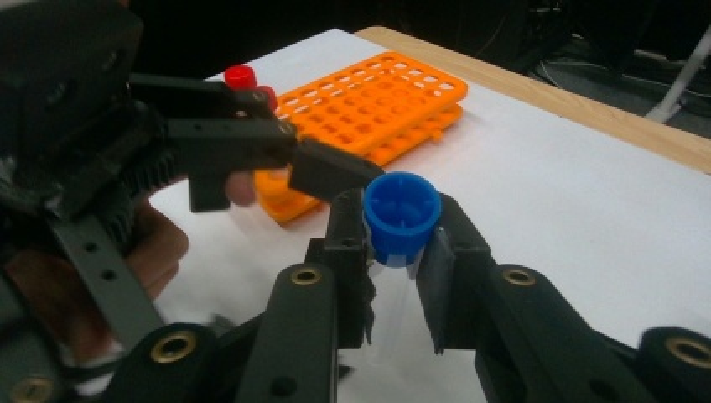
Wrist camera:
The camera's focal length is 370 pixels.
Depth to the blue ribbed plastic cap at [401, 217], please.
Roughly 0.096 m.

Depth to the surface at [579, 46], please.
Roughly 1.862 m.

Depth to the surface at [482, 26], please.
Roughly 1.440 m.

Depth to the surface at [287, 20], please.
Roughly 1.225 m.

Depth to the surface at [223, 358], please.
Roughly 0.062 m.

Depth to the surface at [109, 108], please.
Roughly 0.129 m.

